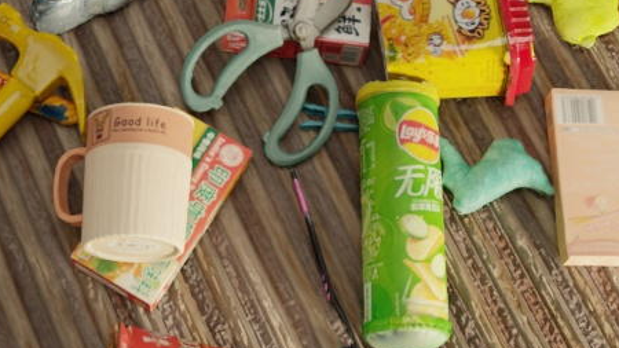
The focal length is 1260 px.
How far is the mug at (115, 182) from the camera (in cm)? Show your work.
Opposite edges: (125, 102), (125, 263)
Real size ≈ 12.5 cm
Size in pixels = 263 − 102 = 161 px
Distance from the camera = focal length × real size ÷ size in pixels = 1260 × 12.5 ÷ 161 = 97.8 cm
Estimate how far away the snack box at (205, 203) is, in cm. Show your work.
Opposite edges: (215, 128), (111, 287)
Real size ≈ 15.6 cm
Size in pixels = √((215 − 111)² + (287 − 128)²) = 190 px
Distance from the camera = focal length × real size ÷ size in pixels = 1260 × 15.6 ÷ 190 = 103.5 cm
